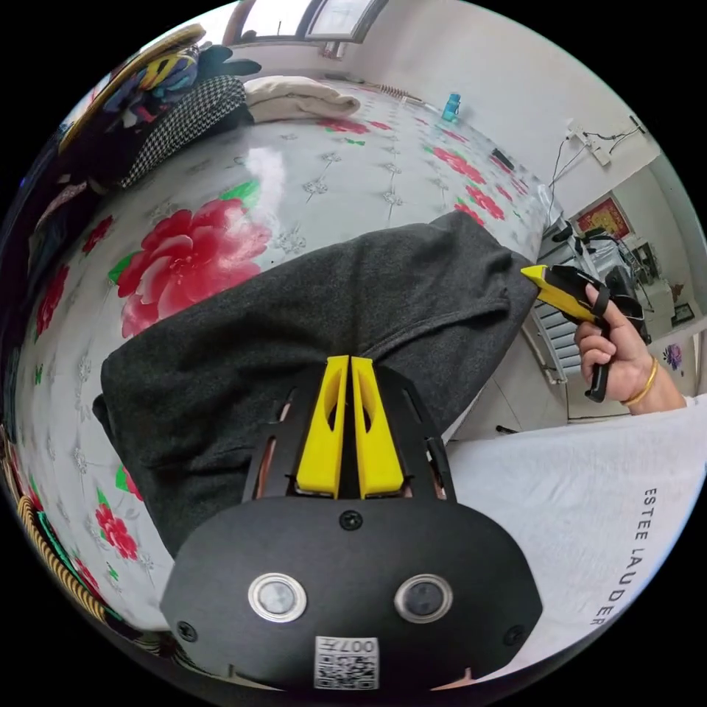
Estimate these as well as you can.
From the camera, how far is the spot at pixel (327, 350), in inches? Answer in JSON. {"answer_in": 7.4}
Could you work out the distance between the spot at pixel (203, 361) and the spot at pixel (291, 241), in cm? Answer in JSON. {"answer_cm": 16.0}
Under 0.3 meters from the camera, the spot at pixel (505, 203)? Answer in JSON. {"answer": false}
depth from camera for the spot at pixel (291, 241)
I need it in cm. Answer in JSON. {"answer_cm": 21.0}
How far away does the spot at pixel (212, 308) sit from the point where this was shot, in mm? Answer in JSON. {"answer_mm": 146}
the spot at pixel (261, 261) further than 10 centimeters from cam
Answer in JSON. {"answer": true}
